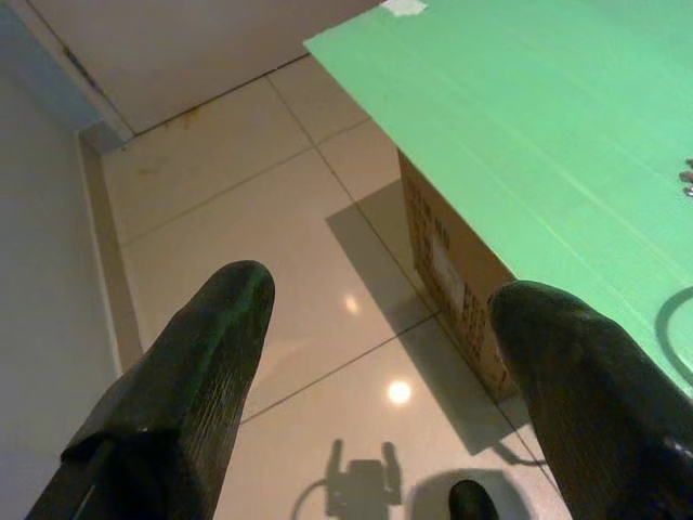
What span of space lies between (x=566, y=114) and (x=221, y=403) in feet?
1.14

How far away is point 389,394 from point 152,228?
66.3 cm

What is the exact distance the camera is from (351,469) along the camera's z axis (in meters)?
0.71

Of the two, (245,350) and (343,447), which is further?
(343,447)

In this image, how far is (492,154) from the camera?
1.058 ft

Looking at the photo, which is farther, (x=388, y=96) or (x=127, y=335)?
(x=127, y=335)

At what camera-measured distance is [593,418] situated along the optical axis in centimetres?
6.5

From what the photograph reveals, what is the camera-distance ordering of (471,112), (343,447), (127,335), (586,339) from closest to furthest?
(586,339) → (471,112) → (343,447) → (127,335)

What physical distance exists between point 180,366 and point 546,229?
0.27 m

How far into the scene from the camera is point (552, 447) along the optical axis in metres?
0.08

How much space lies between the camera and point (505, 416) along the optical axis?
2.334ft

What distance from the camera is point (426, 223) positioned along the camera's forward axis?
647 millimetres

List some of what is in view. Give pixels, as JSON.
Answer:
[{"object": "cardboard box", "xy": [454, 272]}]

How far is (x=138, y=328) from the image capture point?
2.964 feet

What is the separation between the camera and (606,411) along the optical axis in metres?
0.06

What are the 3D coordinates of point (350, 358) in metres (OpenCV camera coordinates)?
(0.005, 0.177, 0.805)

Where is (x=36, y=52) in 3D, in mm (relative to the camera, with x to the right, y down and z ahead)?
(-681, -460, 943)

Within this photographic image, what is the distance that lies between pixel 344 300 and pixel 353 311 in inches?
1.12
